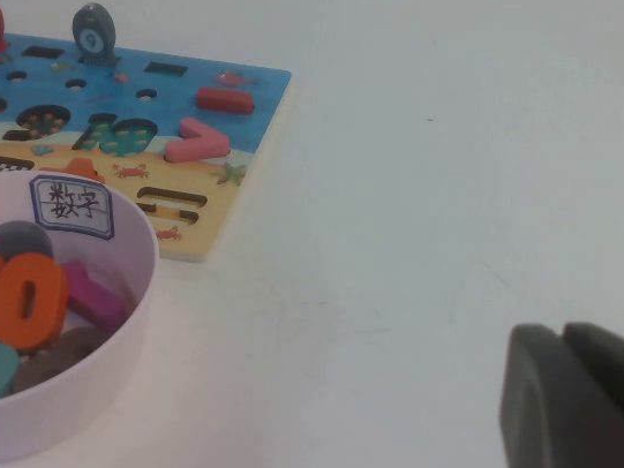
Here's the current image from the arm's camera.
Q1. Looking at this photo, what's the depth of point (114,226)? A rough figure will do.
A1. Looks like 28 cm.

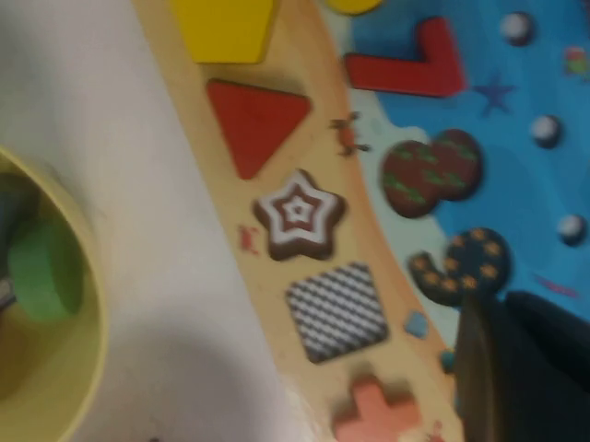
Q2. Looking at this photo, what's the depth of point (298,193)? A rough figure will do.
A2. Looks like 22 cm.

